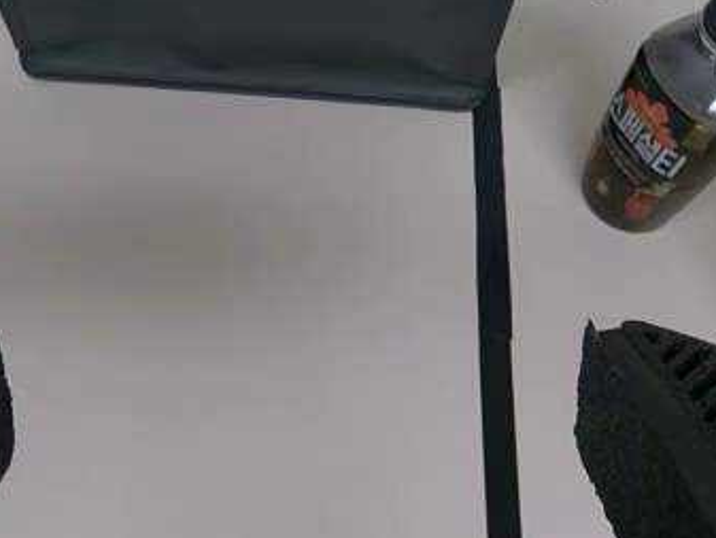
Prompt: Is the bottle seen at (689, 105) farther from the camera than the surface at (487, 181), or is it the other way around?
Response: surface at (487, 181)

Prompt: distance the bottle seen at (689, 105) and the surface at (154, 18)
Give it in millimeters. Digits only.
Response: 299

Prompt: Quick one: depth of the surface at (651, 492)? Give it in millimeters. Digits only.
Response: 89

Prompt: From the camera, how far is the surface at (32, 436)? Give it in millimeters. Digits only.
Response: 428

